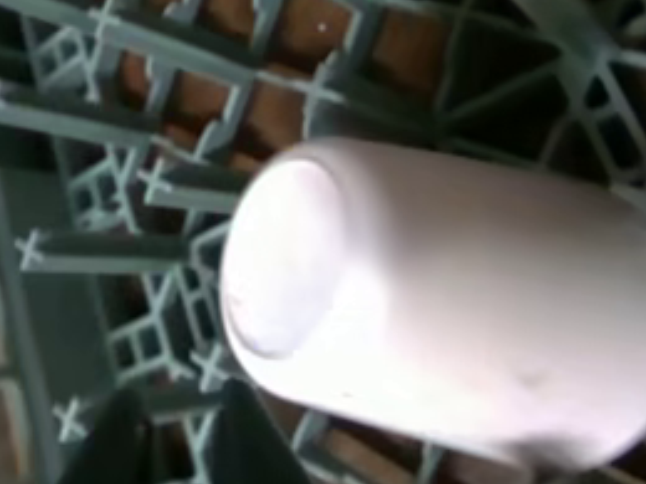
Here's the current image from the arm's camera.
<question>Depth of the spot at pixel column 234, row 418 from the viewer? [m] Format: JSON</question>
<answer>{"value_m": 0.084}</answer>
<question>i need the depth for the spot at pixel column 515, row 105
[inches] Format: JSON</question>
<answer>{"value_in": 10.1}</answer>
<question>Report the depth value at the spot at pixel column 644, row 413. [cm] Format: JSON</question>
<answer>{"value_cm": 18.8}</answer>
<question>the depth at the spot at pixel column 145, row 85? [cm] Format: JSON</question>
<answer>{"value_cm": 32.7}</answer>
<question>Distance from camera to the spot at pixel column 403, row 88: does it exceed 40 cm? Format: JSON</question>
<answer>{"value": false}</answer>
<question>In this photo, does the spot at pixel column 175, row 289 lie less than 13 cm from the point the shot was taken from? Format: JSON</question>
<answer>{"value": false}</answer>
